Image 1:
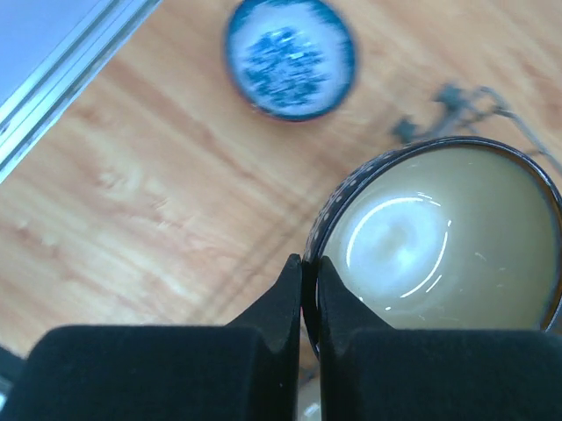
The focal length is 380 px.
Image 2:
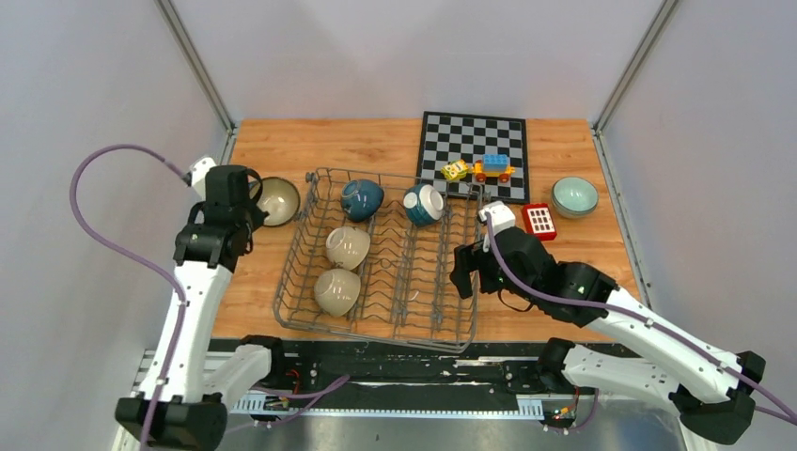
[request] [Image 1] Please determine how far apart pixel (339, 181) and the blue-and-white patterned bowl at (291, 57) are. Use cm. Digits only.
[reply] 13.3
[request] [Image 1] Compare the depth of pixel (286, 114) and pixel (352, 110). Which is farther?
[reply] pixel (352, 110)
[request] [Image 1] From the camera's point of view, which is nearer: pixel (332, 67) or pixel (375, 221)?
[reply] pixel (375, 221)
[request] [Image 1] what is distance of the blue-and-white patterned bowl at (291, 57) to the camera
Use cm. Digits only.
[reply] 37.2
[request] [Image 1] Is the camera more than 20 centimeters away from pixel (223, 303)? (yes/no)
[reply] Yes.
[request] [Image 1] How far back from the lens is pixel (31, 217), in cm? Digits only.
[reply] 35.6
